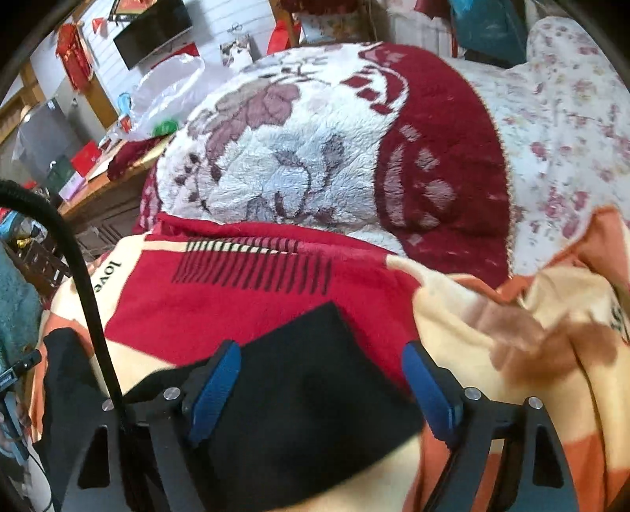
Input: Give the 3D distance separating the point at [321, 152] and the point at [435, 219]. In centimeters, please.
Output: It's about 12.3 cm.
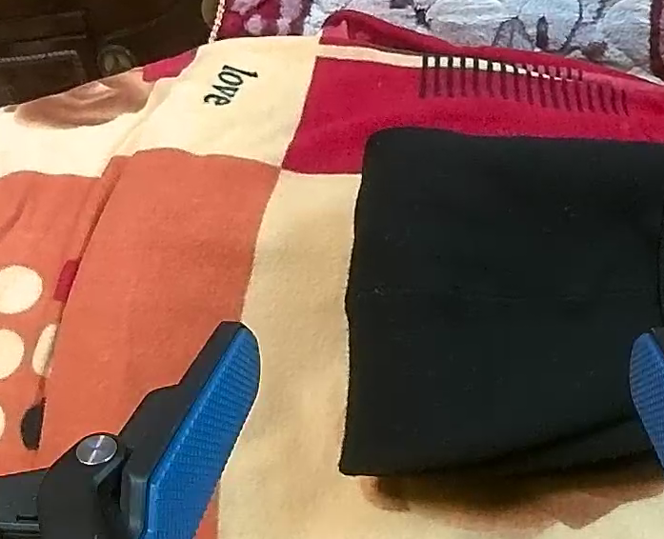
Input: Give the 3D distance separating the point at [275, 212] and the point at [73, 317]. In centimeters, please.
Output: It's about 12.1 cm.
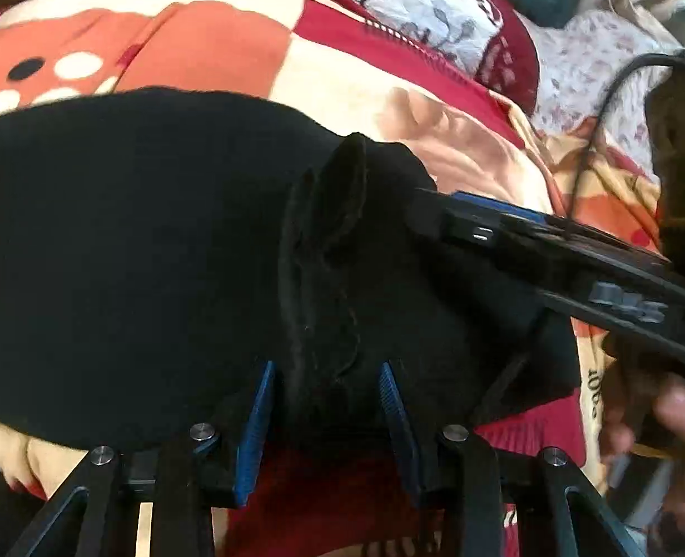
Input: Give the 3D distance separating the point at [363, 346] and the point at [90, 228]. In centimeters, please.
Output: It's about 11.5 cm.
